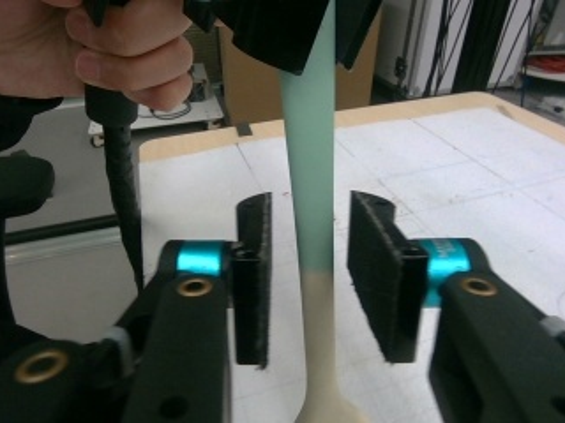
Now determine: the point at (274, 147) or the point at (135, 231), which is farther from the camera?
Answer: The point at (274, 147) lies farther out.
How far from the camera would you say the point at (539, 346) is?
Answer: 5.4 cm, roughly.
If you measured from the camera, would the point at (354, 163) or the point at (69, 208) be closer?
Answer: It's the point at (354, 163).
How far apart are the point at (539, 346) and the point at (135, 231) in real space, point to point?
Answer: 34.0 cm or so.
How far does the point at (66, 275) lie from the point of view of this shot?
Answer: Roughly 116.5 cm from the viewpoint.
